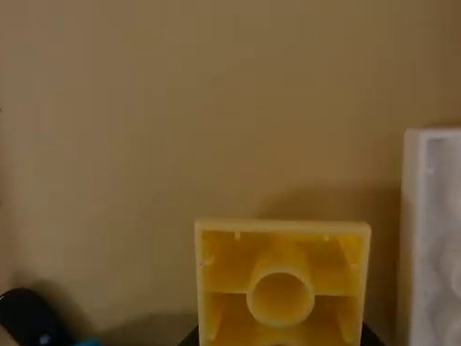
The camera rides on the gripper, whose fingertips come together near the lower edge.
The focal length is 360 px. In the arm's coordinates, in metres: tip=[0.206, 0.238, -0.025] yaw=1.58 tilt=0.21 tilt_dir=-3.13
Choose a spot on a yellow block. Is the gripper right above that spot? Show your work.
Yellow block: at (281, 328)
Where the gripper would land: (279, 339)
Error right in the picture ≈ 0.000 m
Error up in the picture ≈ 0.015 m
Picture right, in the arm's axes = (cos(yaw), sin(yaw)) = (cos(1.58), sin(1.58)) = (-0.009, 1.000)
Picture up, in the arm's axes = (-sin(yaw), cos(yaw)) = (-1.000, -0.009)
Move = error right · picture right + error up · picture up = 0.000 · (-0.009, 1.000) + 0.015 · (-1.000, -0.009) = (-0.015, 0.000) m
Target = tip + move = (0.206, 0.238) + (-0.015, 0.000) = (0.191, 0.238) m
Distance to move = √((-0.015)² + 0.000²) = 0.015 m
Lined up (within 0.02 m)? 0.015 < 0.02, so yes
